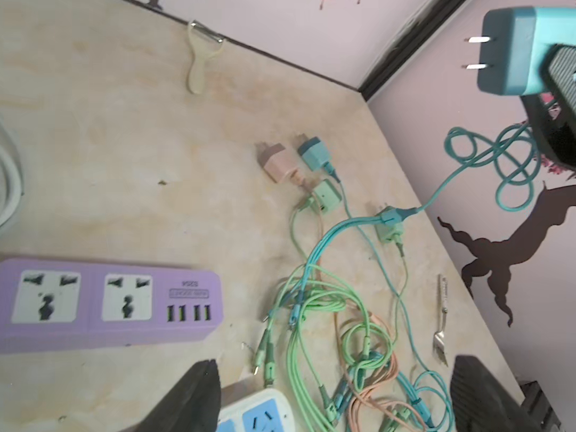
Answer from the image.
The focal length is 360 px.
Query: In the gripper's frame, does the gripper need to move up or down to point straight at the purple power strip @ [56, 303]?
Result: Down.
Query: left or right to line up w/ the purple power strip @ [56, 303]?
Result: Left.
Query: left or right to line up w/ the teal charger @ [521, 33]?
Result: Right.
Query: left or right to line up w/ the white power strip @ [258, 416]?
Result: Left.
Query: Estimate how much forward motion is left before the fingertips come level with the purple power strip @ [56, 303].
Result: 12.2 cm.
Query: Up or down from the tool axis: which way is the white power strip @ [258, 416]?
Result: Down.
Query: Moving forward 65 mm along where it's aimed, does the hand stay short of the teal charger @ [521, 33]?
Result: Yes.
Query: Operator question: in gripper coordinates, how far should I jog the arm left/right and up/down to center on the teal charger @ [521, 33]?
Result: Right by 9.6 cm; up by 6.7 cm.
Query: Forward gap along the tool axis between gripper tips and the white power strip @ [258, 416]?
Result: 11.8 cm.
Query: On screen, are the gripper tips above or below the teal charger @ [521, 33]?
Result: Below.
